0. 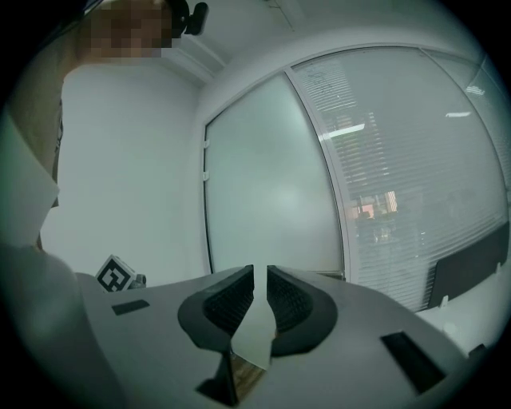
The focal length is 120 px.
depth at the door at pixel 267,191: 63.7 cm
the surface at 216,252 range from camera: 82.3 cm
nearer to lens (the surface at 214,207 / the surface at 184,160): the surface at 214,207
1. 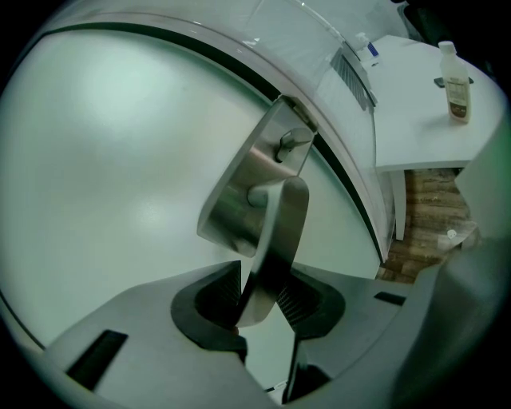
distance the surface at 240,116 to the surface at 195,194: 10.0 cm
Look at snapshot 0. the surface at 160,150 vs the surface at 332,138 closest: the surface at 332,138
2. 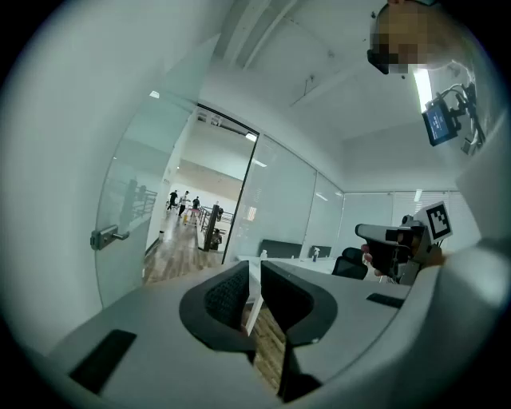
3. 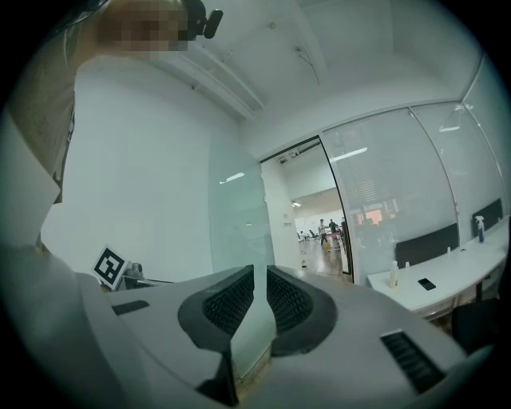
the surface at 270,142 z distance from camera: 158.1 cm
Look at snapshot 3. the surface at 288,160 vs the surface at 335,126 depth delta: 226.7 cm
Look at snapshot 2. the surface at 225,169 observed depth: 301.7 cm
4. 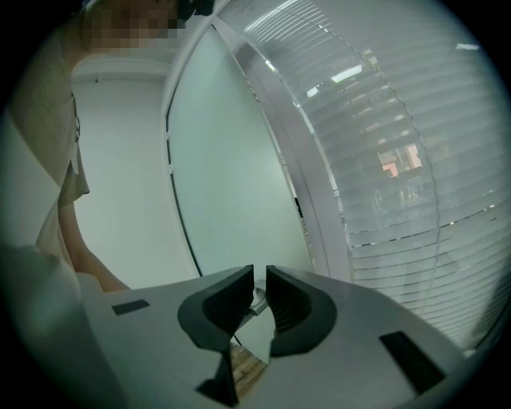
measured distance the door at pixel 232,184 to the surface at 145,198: 100.3 cm
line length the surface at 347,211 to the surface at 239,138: 29.4 cm
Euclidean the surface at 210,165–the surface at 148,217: 88.2 cm
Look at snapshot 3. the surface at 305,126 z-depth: 130.2 cm
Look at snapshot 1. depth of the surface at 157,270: 9.9 cm
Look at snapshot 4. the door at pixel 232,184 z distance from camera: 34.8 cm
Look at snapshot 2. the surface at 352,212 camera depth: 232.3 cm
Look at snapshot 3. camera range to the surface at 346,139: 102.6 cm
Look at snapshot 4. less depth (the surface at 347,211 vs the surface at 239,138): the surface at 347,211
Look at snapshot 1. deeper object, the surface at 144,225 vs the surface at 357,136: the surface at 357,136
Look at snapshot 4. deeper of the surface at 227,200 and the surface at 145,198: the surface at 145,198
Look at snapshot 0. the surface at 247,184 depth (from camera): 71.6 cm
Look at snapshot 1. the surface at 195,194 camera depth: 11.0 cm
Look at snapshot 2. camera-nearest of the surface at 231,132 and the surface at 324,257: the surface at 324,257
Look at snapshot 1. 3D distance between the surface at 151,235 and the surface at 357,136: 40.2 cm
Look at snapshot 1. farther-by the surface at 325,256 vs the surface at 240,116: 8.6 cm
